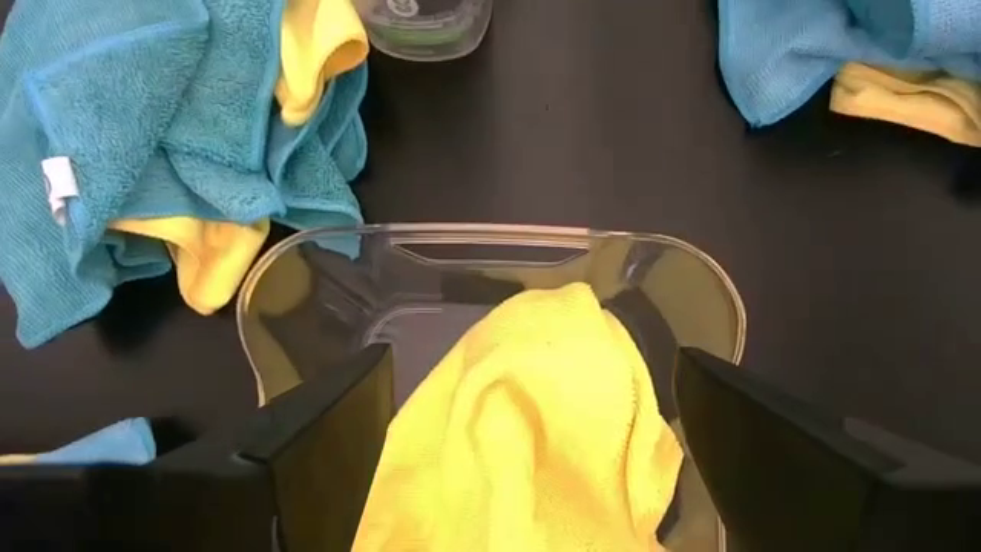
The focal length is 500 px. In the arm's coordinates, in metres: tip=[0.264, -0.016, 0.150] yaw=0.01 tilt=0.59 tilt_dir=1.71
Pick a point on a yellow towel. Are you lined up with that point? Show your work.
Yellow towel: at (528, 414)
Where the gripper would land: (541, 377)
Error right in the image ≈ -0.005 m
Error up in the image ≈ -0.014 m
Image right, in the arm's axes = (cos(yaw), sin(yaw)) = (cos(0.01), sin(0.01)) = (1.000, 0.010)
Image up, in the arm's axes = (-sin(yaw), cos(yaw)) = (-0.010, 1.000)
Move = error right * image right + error up * image up = -0.005 * (1.000, 0.010) + (-0.014) * (-0.010, 1.000) = (-0.005, -0.014) m
New position = tip + move = (0.264, -0.016) + (-0.005, -0.014) = (0.259, -0.030) m
Distance to move = sqrt((-0.005)^2 + (-0.014)^2) = 0.015 m
Lined up (within 0.02 m)? 0.015 < 0.02, so yes
